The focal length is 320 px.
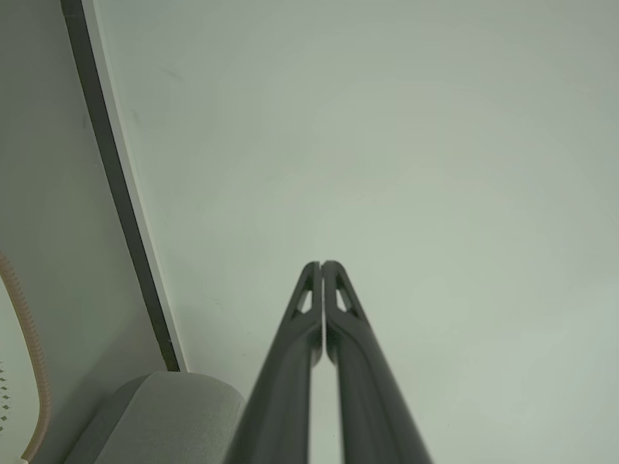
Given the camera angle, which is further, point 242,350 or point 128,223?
point 242,350

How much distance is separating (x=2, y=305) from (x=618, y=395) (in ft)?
5.092

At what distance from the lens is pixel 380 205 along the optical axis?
723mm

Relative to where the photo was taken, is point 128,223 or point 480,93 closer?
point 480,93

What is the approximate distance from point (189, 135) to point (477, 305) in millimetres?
827

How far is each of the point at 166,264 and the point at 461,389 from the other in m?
0.970

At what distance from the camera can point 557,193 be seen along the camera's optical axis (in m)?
0.682

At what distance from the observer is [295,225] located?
2.474 ft

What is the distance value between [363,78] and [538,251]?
584mm

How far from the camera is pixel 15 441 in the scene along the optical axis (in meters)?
0.361

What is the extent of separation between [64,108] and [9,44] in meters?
0.129

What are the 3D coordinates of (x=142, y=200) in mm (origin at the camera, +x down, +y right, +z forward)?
(-75, -392, 746)

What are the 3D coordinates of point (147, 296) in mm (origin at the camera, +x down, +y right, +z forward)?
(178, -443, 861)

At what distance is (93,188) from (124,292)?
271 millimetres

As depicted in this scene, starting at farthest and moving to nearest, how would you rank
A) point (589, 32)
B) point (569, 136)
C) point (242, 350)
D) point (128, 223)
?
point (242, 350) > point (128, 223) > point (569, 136) > point (589, 32)

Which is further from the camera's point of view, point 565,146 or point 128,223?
point 128,223

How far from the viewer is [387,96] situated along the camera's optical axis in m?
0.626

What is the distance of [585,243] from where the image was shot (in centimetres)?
72.6

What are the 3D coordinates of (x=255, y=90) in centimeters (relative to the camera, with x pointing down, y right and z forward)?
(-28.0, -10.5, 63.4)

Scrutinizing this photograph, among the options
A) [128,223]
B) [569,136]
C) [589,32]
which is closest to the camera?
[589,32]

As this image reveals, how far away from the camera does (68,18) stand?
58.7 cm

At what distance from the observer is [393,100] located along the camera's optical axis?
0.629m

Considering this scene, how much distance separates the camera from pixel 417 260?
0.777 meters
